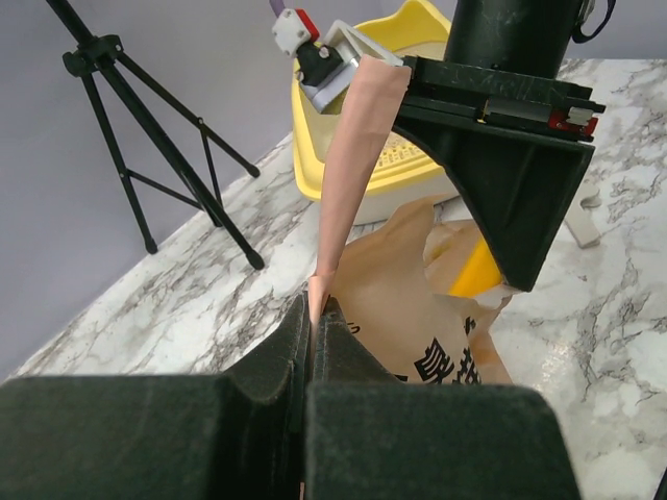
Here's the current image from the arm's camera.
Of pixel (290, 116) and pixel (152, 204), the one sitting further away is pixel (290, 116).
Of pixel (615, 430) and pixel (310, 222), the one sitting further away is pixel (310, 222).
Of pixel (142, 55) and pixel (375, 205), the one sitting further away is pixel (142, 55).
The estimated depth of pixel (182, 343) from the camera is 52.9cm.
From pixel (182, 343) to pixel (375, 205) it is 30.6cm.
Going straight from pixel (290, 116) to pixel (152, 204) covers 31.9cm.
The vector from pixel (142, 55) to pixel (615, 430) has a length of 72.6cm.
